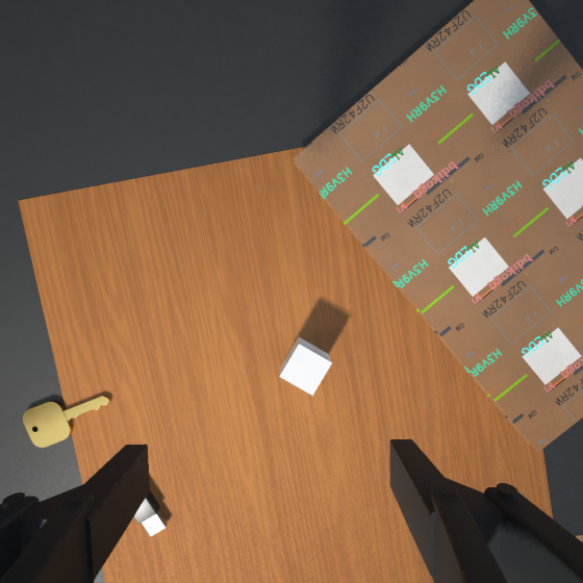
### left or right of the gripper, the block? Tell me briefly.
I'd say right.

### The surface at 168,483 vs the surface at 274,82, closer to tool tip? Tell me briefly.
The surface at 168,483, it's closer.

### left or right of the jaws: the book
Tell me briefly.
Right, judging by the image.

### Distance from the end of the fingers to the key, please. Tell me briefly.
0.194 metres.

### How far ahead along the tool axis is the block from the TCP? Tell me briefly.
Approximately 0.099 metres.

